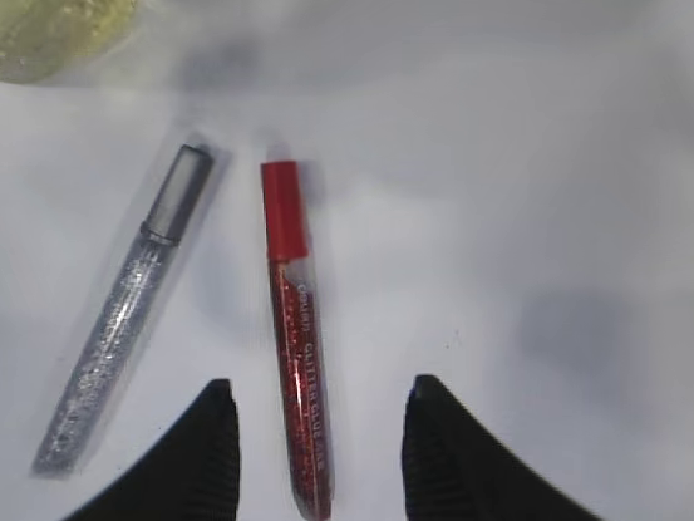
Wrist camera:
(1) Suppose a calibration error shifted a marker from the red glue pen @ (298, 352) to the silver glue pen @ (127, 308). In which direction is the shift, left or right?
(A) right
(B) left
Solution: B
(2) If you traced a finger across the picture starting from its right side, would it hit the silver glue pen @ (127, 308) after the red glue pen @ (298, 352)?
(A) yes
(B) no
Solution: A
